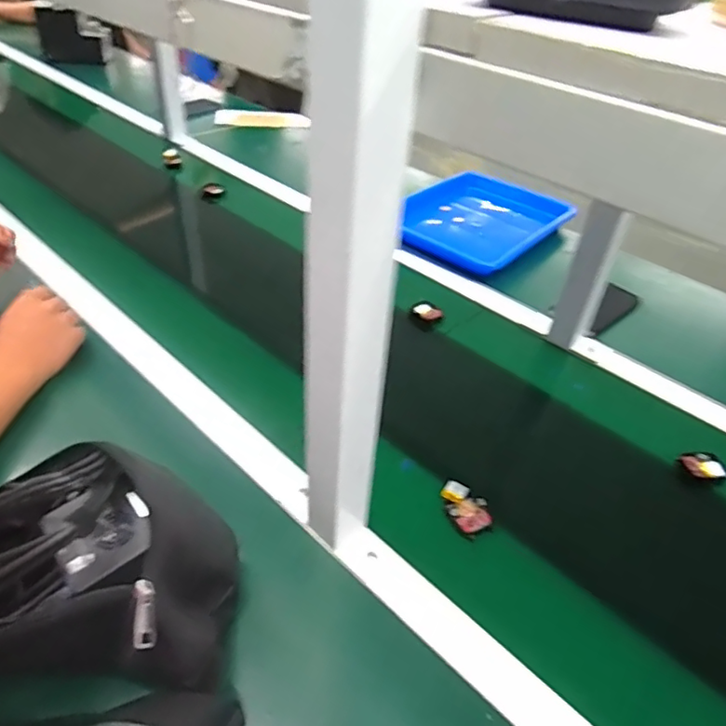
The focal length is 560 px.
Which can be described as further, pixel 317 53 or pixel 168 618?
pixel 168 618

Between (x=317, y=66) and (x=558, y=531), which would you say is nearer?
(x=317, y=66)

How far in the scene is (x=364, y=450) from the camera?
0.447 metres

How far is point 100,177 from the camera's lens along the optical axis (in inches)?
90.08

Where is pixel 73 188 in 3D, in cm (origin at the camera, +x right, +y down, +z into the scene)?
(-116.8, -70.5, 227.4)

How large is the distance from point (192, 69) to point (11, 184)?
0.474 meters

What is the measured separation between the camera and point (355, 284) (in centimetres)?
33.2

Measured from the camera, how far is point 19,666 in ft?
1.231

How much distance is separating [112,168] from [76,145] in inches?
5.68

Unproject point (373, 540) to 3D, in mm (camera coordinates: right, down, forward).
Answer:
(10, 161, 511)

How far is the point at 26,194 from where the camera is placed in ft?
3.757

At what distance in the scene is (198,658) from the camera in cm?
37.9

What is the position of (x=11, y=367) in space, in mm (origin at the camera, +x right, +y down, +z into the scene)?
(-377, 4, 604)

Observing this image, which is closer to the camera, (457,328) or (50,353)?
(50,353)

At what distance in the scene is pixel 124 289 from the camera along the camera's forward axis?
1350 millimetres

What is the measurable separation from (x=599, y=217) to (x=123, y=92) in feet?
5.237

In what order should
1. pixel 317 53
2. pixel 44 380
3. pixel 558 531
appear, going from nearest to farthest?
pixel 317 53, pixel 44 380, pixel 558 531

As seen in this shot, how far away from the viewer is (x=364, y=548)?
0.505 meters

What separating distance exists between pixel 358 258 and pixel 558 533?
640mm

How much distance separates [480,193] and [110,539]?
940 mm

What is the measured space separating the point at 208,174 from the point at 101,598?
3.717 feet

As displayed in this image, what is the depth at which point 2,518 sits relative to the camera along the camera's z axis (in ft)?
1.335

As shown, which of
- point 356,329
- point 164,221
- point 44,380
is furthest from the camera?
point 164,221
